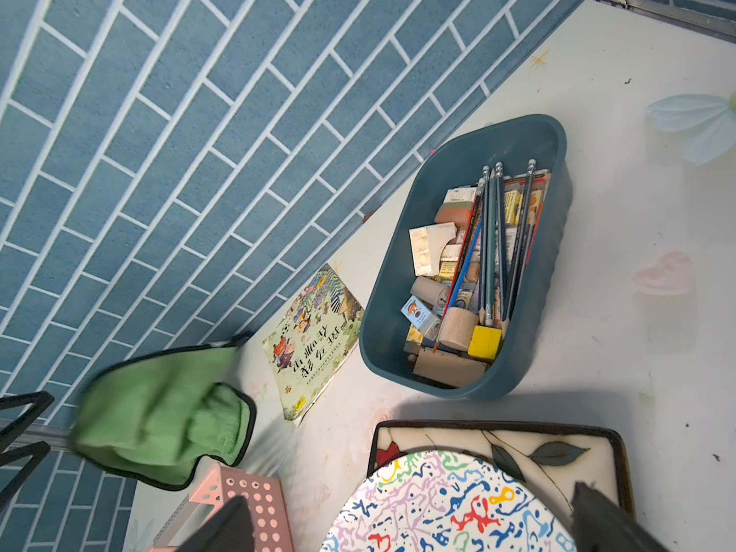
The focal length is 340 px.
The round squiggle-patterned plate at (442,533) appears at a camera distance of 25.4 cm.
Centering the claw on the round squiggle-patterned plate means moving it 2.6 cm to the right and 16.3 cm down.
